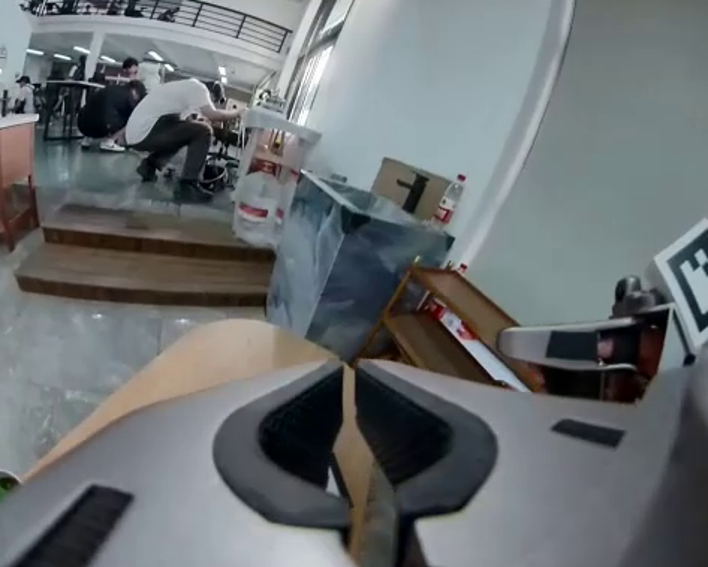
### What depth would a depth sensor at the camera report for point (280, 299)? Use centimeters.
Around 104.6 cm.

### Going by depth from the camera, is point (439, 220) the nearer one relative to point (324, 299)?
No.

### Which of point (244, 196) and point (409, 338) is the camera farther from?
Point (244, 196).

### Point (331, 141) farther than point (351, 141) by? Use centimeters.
Around 24.9 cm.

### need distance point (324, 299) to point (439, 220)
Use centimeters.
Around 53.2 cm.

